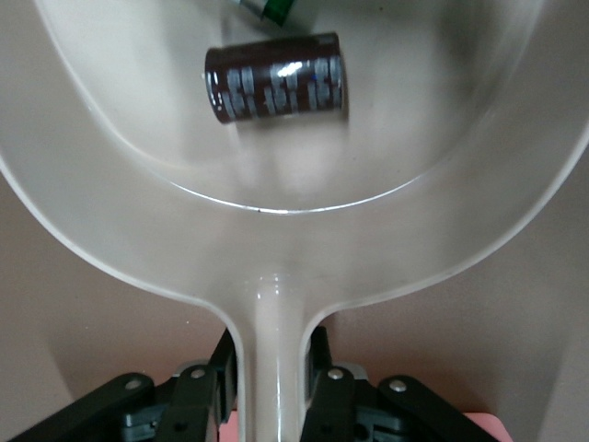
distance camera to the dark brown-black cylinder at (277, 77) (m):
0.138
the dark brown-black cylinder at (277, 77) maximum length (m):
0.054
